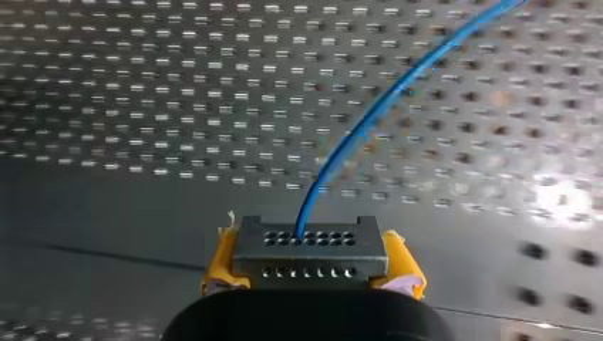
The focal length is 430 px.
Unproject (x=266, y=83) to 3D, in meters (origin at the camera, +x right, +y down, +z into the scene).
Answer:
(-0.026, -0.069, 0.298)

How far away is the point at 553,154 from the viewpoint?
10.54 inches

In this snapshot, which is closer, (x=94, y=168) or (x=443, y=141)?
(x=443, y=141)

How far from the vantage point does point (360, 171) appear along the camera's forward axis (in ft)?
0.95

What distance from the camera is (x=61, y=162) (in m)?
0.33

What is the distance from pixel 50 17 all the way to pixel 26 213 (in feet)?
0.50

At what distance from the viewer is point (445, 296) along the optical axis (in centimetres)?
28.6

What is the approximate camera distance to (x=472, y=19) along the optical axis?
263mm

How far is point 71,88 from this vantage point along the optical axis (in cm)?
32.6

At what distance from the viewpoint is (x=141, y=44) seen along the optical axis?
31.3cm

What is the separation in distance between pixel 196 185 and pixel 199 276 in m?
0.07

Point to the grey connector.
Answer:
(310, 246)

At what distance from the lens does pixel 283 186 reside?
0.988ft

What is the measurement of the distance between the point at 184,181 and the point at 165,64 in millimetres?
85

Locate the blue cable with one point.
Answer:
(384, 107)

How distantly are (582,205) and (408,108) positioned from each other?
0.401 feet

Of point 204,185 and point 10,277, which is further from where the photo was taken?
point 10,277

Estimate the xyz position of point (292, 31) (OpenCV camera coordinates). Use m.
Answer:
(-0.008, -0.103, 0.292)

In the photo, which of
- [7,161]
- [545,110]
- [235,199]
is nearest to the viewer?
[545,110]
